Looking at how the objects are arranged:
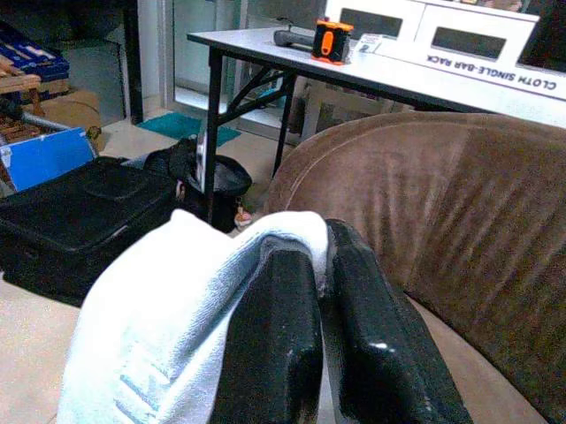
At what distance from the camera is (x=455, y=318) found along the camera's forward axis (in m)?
0.662

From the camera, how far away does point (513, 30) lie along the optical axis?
125.1 cm

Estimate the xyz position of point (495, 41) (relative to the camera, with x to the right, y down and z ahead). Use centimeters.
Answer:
(76.1, -59.5, 127.9)

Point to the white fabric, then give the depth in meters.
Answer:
(169, 336), 0.095 meters

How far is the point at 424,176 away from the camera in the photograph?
2.208 feet

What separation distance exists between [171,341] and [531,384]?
682mm

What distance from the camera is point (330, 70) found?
2.743 ft

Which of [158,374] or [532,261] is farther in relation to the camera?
[532,261]

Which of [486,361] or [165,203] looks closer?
[486,361]

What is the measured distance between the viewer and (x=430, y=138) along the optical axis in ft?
2.232

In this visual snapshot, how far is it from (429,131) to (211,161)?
26.53 inches

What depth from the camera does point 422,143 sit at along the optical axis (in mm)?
678

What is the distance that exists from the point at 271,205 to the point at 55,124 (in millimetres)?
1052

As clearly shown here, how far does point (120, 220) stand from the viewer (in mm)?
1024

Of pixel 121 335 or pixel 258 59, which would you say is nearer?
pixel 121 335

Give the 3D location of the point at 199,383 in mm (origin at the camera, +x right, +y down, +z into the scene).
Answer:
(-20, 43, 90)

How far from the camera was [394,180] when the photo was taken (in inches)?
26.74

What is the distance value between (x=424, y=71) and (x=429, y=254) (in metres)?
0.581
